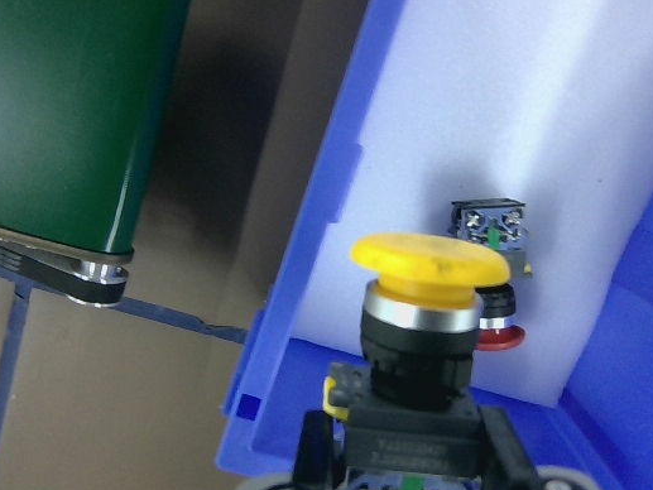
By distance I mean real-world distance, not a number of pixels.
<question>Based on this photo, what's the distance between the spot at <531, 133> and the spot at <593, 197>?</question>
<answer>roughly 5.2 centimetres</answer>
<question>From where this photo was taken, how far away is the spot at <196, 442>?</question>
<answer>39.0 centimetres.</answer>
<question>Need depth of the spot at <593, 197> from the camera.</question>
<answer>Its depth is about 32.2 centimetres.</answer>
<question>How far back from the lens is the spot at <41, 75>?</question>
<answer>I'd say 26.8 centimetres.</answer>
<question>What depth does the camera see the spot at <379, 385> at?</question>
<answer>The depth is 15.2 centimetres.</answer>
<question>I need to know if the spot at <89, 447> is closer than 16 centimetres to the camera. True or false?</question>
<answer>false</answer>
